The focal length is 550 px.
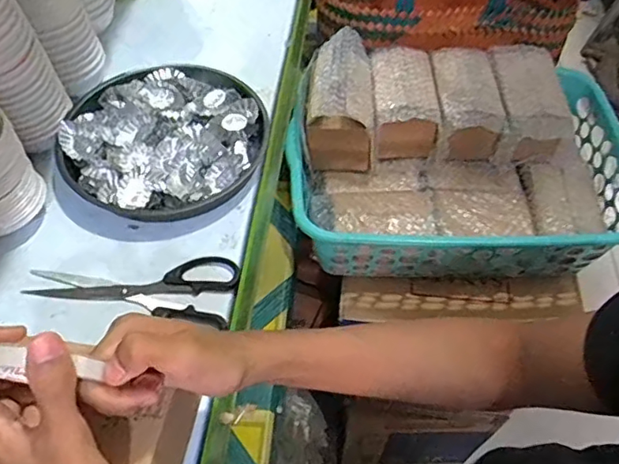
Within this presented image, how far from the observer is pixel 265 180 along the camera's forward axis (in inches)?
23.73

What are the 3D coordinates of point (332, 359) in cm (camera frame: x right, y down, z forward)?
(1.7, 9.0, 38.7)

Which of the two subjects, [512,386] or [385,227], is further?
[385,227]

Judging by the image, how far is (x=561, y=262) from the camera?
2.337 ft

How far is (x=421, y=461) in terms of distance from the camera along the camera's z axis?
53.94 inches

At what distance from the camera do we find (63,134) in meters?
0.58

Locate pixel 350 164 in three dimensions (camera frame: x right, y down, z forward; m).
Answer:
(0.056, -0.093, 0.747)

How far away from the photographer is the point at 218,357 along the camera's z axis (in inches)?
13.12

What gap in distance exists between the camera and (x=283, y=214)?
2.396ft

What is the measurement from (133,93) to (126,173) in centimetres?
11.8

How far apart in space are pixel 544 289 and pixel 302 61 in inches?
20.57

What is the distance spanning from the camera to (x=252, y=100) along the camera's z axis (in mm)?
615

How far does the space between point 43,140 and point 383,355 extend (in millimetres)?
414

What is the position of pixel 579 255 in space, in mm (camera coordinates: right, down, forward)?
(351, 30, 693)

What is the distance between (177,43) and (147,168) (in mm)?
287

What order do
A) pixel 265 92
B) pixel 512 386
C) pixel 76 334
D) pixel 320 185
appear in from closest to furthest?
pixel 512 386
pixel 76 334
pixel 265 92
pixel 320 185

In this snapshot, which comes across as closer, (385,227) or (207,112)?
(207,112)

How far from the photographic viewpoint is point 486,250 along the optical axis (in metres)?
0.67

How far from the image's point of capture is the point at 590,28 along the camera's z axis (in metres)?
2.39

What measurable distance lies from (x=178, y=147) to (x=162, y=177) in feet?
0.12

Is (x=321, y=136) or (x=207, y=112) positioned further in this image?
(x=321, y=136)

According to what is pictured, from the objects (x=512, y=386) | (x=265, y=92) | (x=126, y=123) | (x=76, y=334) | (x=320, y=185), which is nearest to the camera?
(x=512, y=386)

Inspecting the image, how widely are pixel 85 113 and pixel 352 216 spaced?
0.33 meters
